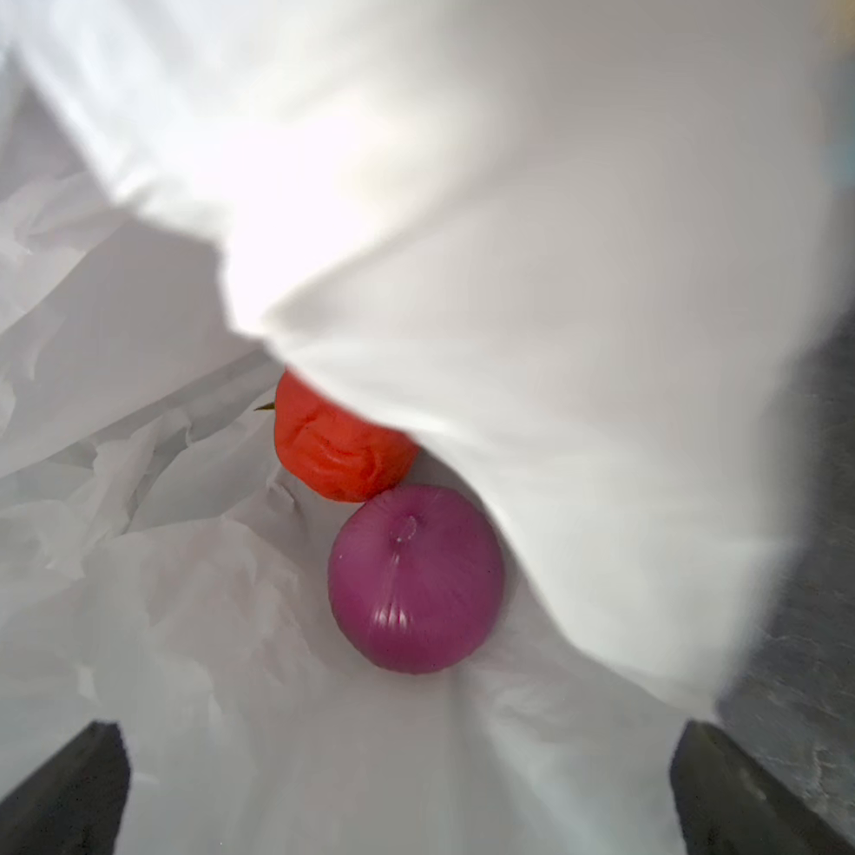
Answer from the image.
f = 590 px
The along-axis distance from the fingertips to the orange vegetable at (x=345, y=455) works out to 16.1 centimetres.
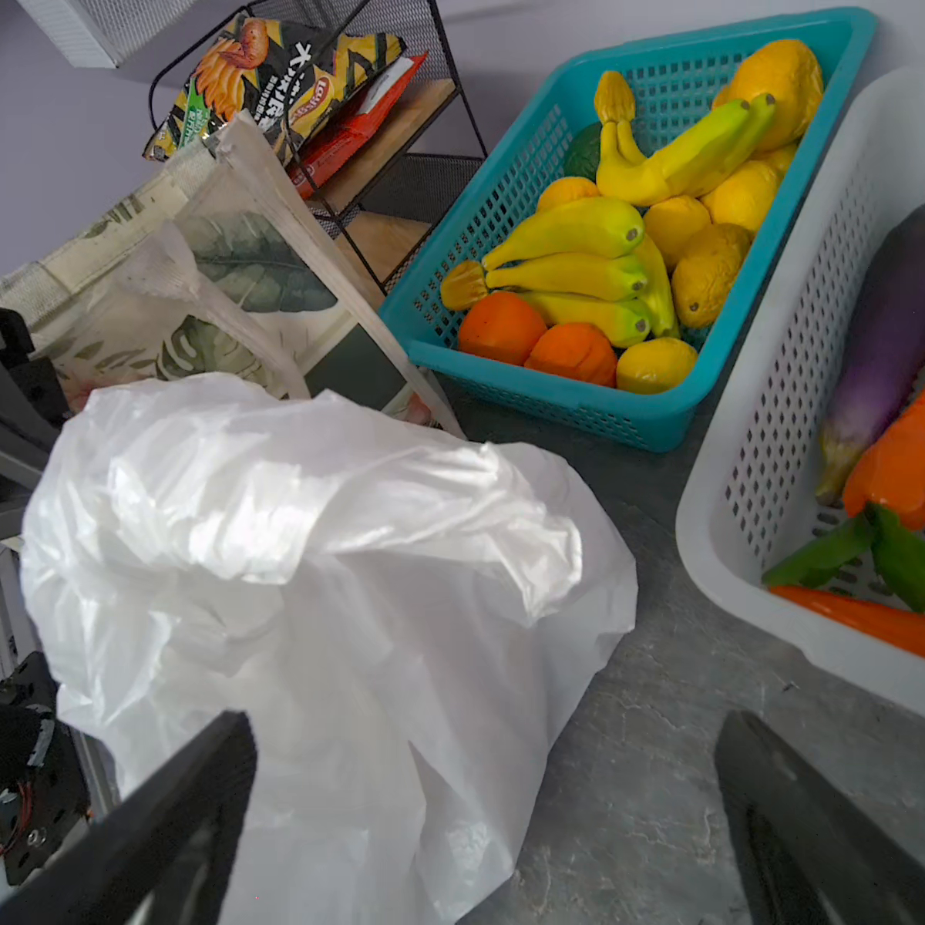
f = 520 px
The along-axis distance from the fingertips to the white plastic bag at (x=271, y=547) works out to 2.8 centimetres.
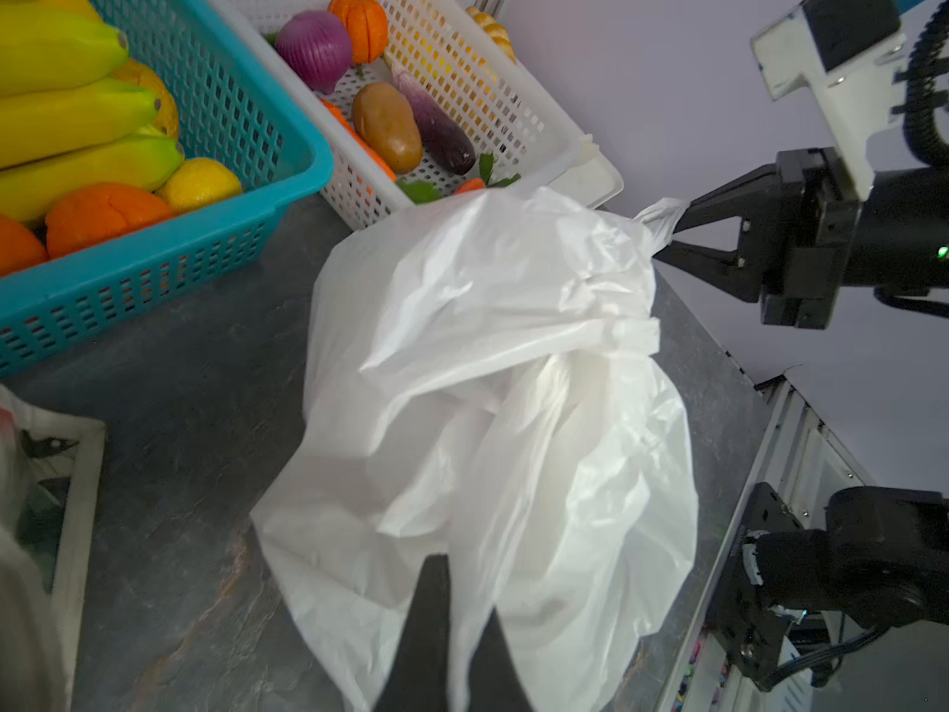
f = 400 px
The along-axis distance from the fingertips to the purple onion works out to 40.2 centimetres.
